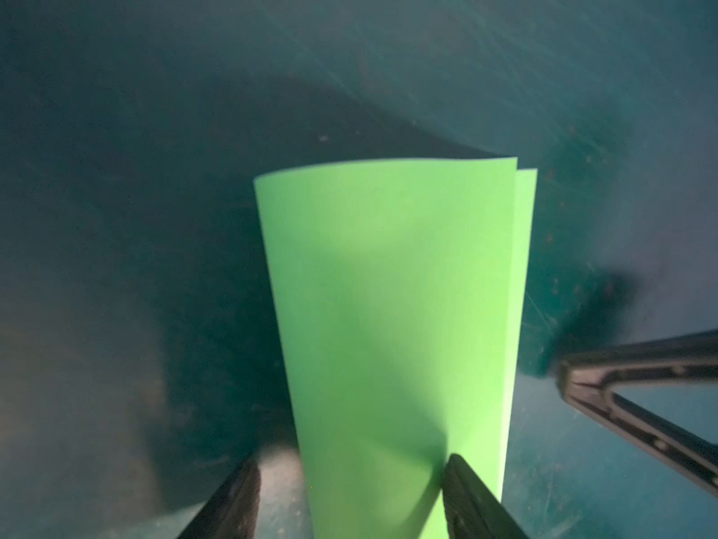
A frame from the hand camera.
the point at (682, 353) distance from viewpoint ... 104 mm
the point at (702, 369) distance from viewpoint ... 103 mm
the point at (40, 171) distance from viewpoint ... 63 mm
the point at (84, 229) distance from viewpoint ... 67 mm
the point at (558, 330) distance from viewpoint ... 126 mm
